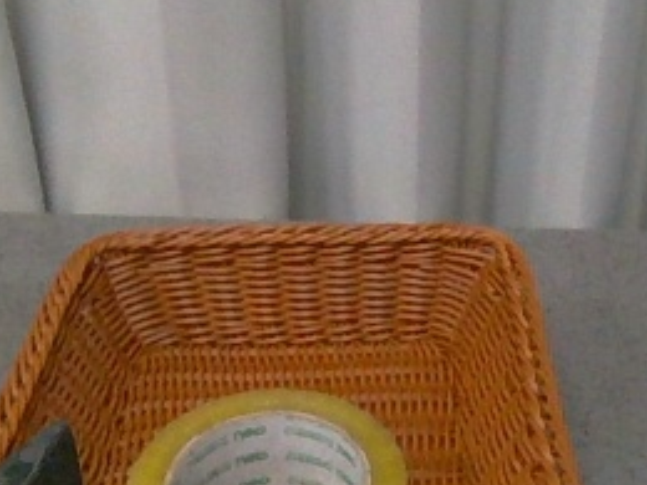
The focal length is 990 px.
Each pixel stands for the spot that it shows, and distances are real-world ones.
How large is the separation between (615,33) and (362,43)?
163mm

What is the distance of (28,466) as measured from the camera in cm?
9.0

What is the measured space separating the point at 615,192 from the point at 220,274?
12.05 inches

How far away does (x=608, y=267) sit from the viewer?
25.61 inches

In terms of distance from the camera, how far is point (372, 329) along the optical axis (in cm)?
56.0

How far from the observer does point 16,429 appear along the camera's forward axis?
435 millimetres

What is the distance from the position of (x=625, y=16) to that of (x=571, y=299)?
185 millimetres

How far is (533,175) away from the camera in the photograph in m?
0.698

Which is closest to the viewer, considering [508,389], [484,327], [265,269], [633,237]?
[508,389]

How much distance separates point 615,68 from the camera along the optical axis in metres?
0.638

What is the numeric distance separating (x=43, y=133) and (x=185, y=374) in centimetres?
24.6

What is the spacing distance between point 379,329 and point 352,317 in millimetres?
17

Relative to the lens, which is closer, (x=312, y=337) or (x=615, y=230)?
(x=312, y=337)

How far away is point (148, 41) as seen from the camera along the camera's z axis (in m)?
0.632

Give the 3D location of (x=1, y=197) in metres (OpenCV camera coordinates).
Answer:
(-0.228, -0.032, 0.718)

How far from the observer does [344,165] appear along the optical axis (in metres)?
0.696

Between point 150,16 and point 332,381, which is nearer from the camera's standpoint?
point 332,381

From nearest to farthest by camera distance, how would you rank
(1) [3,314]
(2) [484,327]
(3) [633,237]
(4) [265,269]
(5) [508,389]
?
(5) [508,389]
(2) [484,327]
(4) [265,269]
(1) [3,314]
(3) [633,237]

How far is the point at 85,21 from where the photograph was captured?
2.099 feet

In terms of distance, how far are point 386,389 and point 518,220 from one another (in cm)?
24.5

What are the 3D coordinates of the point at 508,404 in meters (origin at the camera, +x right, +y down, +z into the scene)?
(0.085, 0.074, 0.452)

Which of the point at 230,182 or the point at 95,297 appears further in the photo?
the point at 230,182

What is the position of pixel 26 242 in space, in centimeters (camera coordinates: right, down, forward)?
(-20.1, 0.0, 68.9)
